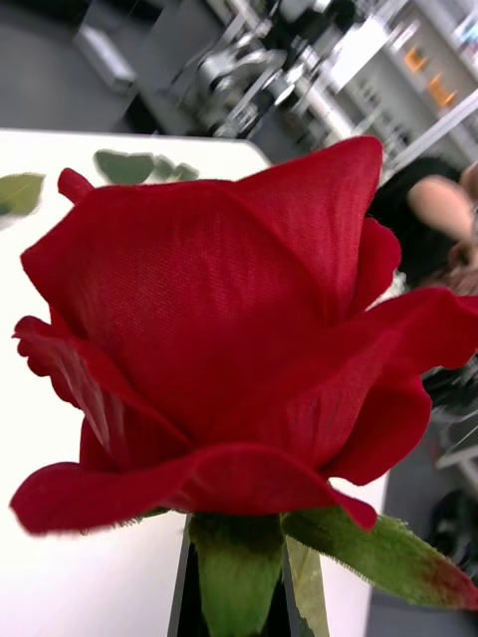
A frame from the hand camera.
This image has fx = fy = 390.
Seen from the camera, the point at (72, 119) lies at a depth of 1.93 m.
The range from the camera to the point at (442, 42) is 4.43 m.
Looking through the camera, the point at (16, 101) is about 1.73 m away.
The scene depth at the point at (55, 457) is 0.31 m.
Measured from the camera, the point at (137, 2) is 3.14 m away.
The picture puts the point at (274, 124) at a depth of 4.63 m.
